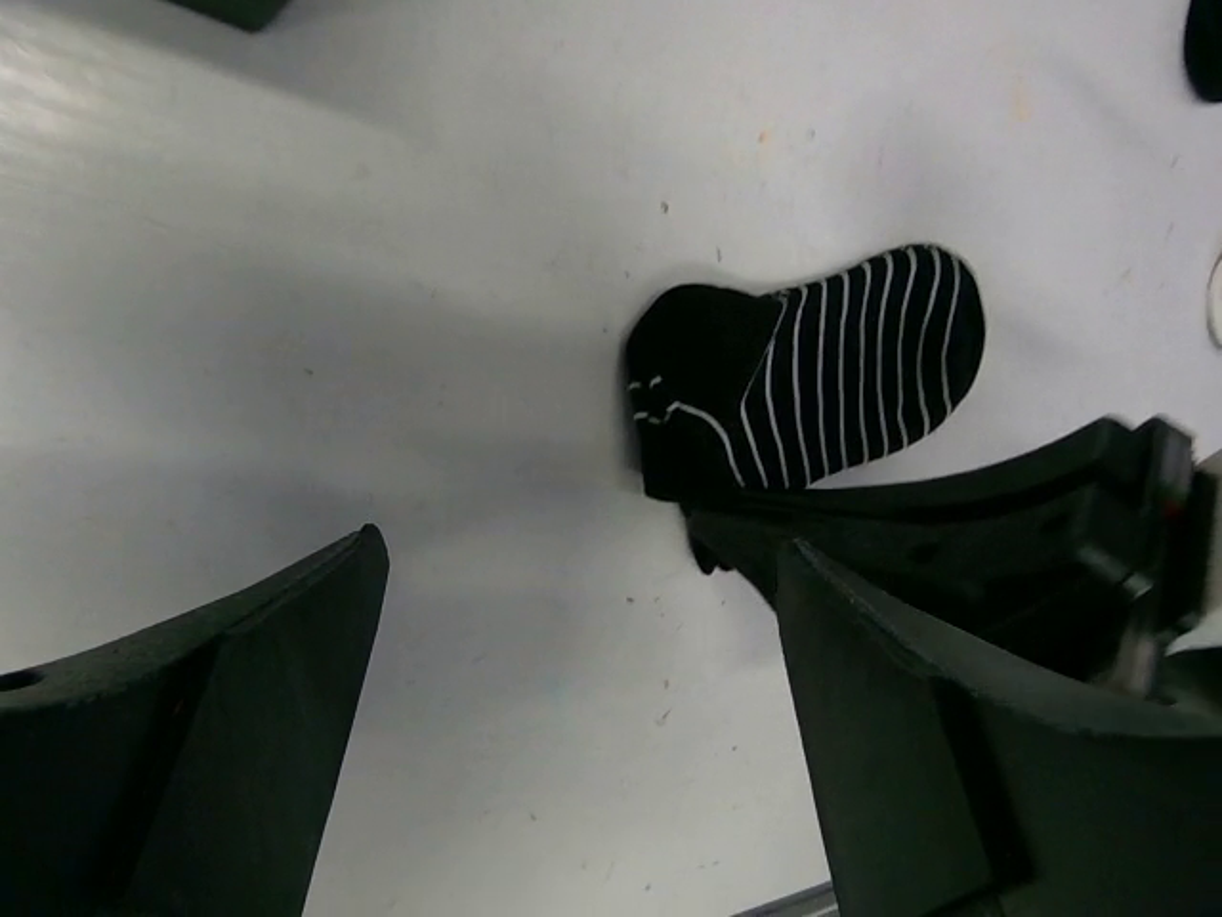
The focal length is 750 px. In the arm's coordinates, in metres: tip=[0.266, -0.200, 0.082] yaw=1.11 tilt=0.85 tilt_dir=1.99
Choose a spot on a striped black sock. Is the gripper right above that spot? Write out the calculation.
Striped black sock: at (783, 390)
Where the gripper would land: (439, 474)
Gap right in the picture ≈ 0.123 m
Gap up in the picture ≈ 0.014 m
Picture right, in the arm's axes = (cos(yaw), sin(yaw)) = (cos(1.11), sin(1.11)) = (0.445, 0.896)
Picture up, in the arm's axes = (-sin(yaw), cos(yaw)) = (-0.896, 0.445)
Move = gap right × picture right + gap up × picture up = 0.123 × (0.445, 0.896) + 0.014 × (-0.896, 0.445) = (0.042, 0.116) m
New position = tip + move = (0.266, -0.200) + (0.042, 0.116) = (0.308, -0.084) m
Length of the move = √(0.042² + 0.116²) = 0.123 m
Lined up (within 0.02 m)? 0.123 ≥ 0.02, so no
